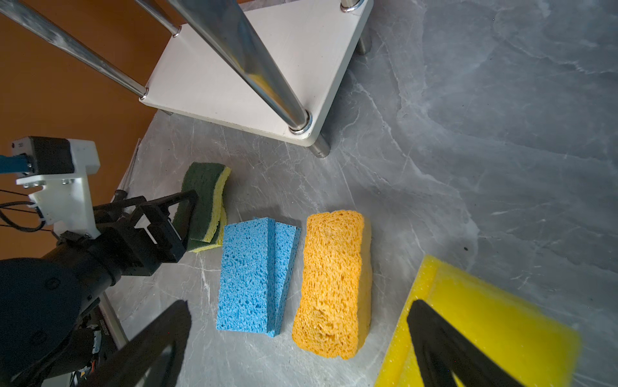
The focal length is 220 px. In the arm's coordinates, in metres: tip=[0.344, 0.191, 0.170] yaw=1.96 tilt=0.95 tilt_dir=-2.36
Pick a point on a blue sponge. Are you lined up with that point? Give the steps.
Blue sponge: pixel (245, 313)
Going straight down, the gripper lands at: (354, 296)
Gap right in the picture ≈ -0.140 m
Gap up in the picture ≈ -0.022 m
Picture right, in the arm's axes = (cos(yaw), sin(yaw)) = (cos(1.96), sin(1.96)) = (-0.379, 0.925)
Picture up, in the arm's axes = (-sin(yaw), cos(yaw)) = (-0.925, -0.379)
Move = gap right * picture right + gap up * picture up = -0.140 * (-0.379, 0.925) + (-0.022) * (-0.925, -0.379) = (0.073, -0.121) m
New position = tip + move = (0.344, 0.191) + (0.073, -0.121) = (0.417, 0.070) m
Distance to move = sqrt(0.073^2 + (-0.121)^2) = 0.141 m
Lined up (within 0.02 m)? 0.141 >= 0.02, so no
